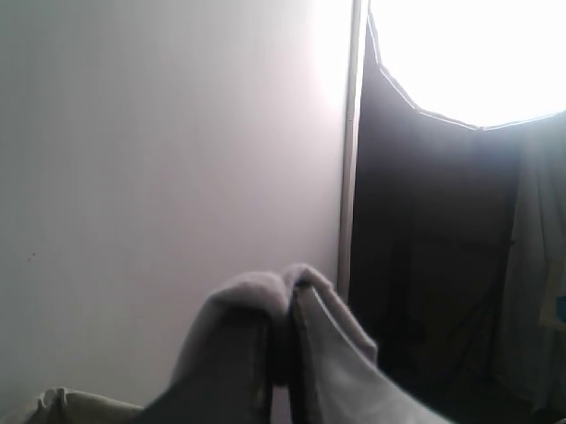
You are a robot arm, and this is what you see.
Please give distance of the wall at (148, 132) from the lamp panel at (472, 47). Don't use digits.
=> One hundred twenty-one centimetres
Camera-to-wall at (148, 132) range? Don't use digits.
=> Seventy-six centimetres
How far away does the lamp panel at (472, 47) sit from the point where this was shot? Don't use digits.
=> One hundred fifty-one centimetres
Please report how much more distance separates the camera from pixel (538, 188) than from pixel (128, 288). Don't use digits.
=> One hundred thirty-nine centimetres
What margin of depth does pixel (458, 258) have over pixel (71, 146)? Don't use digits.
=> One hundred eighty-eight centimetres
